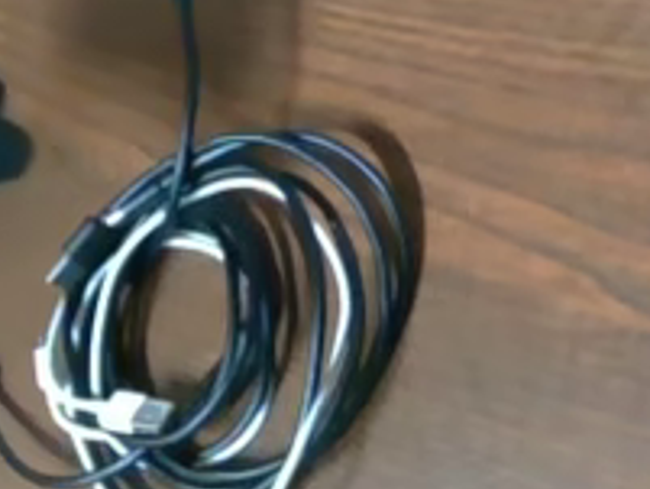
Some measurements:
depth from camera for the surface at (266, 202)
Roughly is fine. ~0.40 m
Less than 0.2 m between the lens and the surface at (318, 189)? no
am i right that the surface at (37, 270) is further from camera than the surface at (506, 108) yes
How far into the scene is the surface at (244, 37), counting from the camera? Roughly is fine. ~0.43 m
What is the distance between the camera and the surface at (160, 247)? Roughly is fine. ~0.41 m
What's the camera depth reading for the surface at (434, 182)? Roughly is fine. ~0.37 m
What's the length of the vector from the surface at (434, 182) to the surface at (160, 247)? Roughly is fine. ~0.11 m
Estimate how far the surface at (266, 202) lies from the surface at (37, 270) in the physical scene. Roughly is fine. ~0.12 m
